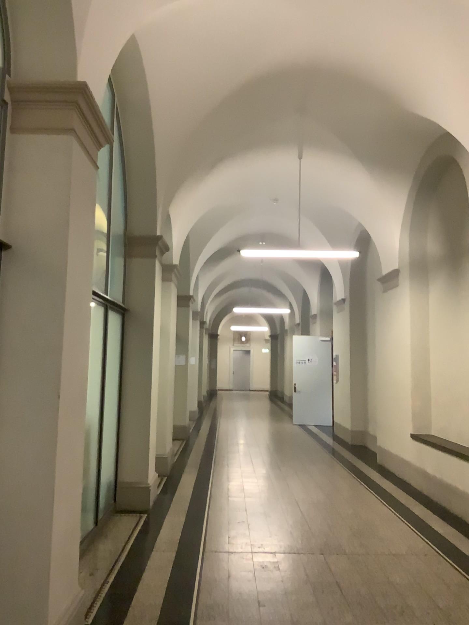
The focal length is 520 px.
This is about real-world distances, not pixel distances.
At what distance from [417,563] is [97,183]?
3771 mm

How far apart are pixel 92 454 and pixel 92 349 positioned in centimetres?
93

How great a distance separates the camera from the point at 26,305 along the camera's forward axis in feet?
8.81

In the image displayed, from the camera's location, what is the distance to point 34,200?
2729 millimetres

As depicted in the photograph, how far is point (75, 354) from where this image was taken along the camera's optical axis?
2746mm

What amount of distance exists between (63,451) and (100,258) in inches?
93.5

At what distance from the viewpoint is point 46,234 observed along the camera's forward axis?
8.89 ft

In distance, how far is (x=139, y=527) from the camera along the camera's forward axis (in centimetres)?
479

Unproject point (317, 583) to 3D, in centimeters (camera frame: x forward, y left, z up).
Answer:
(376, -60, -200)

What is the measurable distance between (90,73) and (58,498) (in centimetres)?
227

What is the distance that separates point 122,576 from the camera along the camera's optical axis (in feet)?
12.5

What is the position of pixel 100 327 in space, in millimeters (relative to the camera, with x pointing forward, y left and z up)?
(4855, 1239, -199)

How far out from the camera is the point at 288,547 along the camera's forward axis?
4445 millimetres

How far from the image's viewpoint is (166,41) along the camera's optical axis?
182 inches

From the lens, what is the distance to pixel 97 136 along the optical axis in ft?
10.1

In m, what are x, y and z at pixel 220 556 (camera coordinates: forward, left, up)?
(4.20, 0.11, -2.02)

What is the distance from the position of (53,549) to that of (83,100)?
234 cm
